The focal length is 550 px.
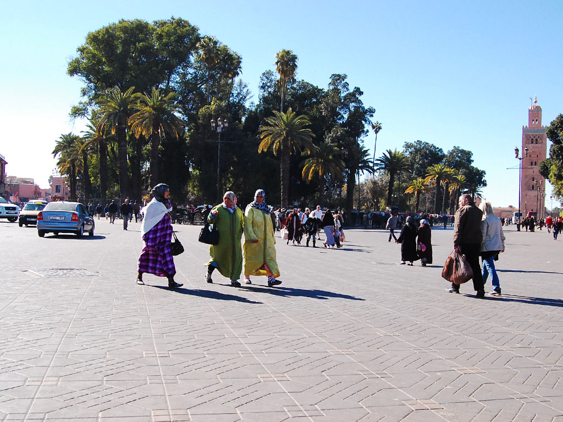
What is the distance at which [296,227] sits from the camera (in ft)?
78.7

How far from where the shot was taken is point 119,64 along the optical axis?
176 feet

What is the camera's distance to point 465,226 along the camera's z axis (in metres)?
8.87

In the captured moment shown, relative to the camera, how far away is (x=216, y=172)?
5434 cm

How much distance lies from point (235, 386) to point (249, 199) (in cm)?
5633

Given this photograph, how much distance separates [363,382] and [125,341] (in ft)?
7.77

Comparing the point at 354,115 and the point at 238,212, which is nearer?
the point at 238,212

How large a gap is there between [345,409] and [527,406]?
4.22 feet

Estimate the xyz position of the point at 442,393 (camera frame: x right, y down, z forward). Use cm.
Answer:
(118, 135, 403)

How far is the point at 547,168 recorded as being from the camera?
55188 mm

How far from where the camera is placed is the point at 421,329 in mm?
6242

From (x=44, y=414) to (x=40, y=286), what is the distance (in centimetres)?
569

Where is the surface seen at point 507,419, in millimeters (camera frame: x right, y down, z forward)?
(1469, 1355, 3549)

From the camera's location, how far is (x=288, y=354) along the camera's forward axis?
501 cm

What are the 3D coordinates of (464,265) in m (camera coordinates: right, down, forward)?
(2.95, 0.87, 8.79)

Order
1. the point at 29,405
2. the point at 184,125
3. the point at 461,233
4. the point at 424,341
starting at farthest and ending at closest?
1. the point at 184,125
2. the point at 461,233
3. the point at 424,341
4. the point at 29,405

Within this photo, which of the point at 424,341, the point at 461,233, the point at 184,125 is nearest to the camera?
the point at 424,341

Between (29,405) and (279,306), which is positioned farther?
(279,306)

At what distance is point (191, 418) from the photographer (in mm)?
3432

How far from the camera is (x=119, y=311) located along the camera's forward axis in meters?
6.77

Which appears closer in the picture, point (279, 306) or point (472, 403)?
point (472, 403)

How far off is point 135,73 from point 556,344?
53750 millimetres

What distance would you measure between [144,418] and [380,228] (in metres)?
51.6
